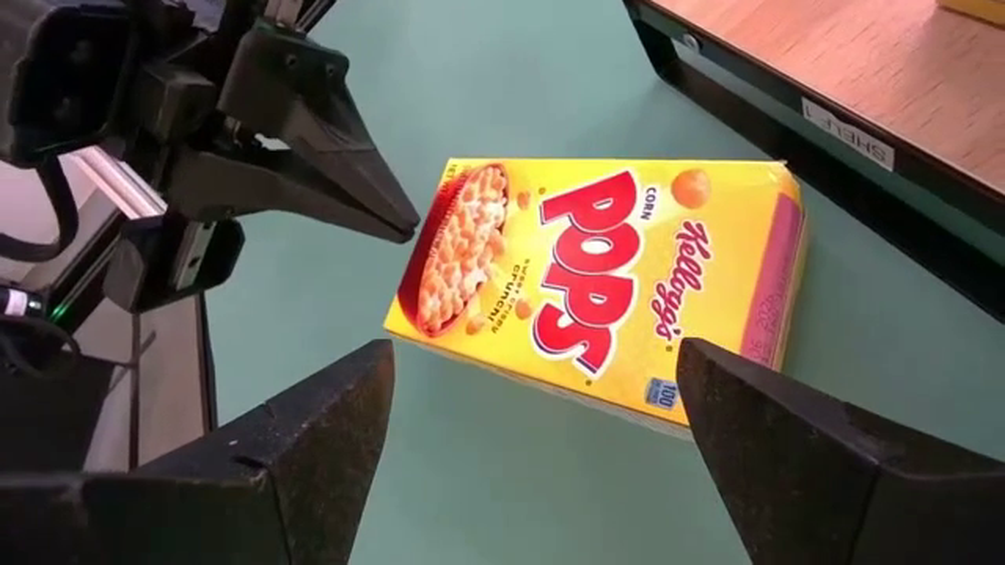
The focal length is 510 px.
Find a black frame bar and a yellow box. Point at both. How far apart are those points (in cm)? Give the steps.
Black frame bar: pixel (939, 251), depth ~ 13.7 cm
Yellow box: pixel (588, 259), depth ~ 15.4 cm
Difference in the image plane ~ 9.3 cm
Depth difference = 15.4 - 13.7 = 1.7 cm
Total distance = sqrt(difference in the image plane**2 + depth difference**2) = sqrt(9.3**2 + 1.7**2) = 9.5 cm
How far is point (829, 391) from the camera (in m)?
0.14
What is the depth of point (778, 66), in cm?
13.8
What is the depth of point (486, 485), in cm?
18.6
